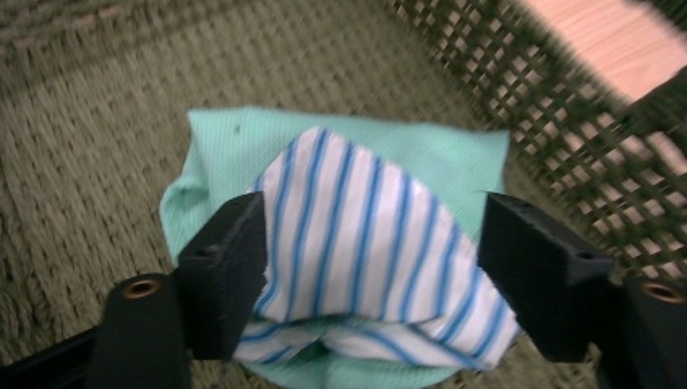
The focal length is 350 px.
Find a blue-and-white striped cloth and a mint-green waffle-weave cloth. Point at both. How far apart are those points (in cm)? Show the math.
Blue-and-white striped cloth: at (373, 263), depth ≈ 14.5 cm
Mint-green waffle-weave cloth: at (451, 158), depth ≈ 18.6 cm
Offset across the image ≈ 6.5 cm
Depth offset = 18.6 - 14.5 = 4.1 cm
Distance = √(offset across the image² + depth offset²) = √(6.5² + 4.1²) = 7.7 cm
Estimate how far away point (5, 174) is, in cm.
19.1
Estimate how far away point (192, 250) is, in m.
0.070
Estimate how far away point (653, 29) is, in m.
0.243
